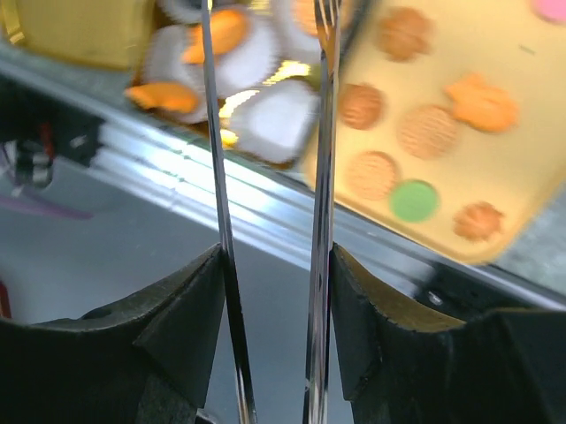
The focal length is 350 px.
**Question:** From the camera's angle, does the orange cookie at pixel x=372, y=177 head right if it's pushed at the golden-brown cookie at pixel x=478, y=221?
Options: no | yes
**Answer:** yes

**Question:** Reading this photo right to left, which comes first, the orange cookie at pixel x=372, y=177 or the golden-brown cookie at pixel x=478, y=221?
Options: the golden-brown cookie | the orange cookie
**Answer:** the golden-brown cookie

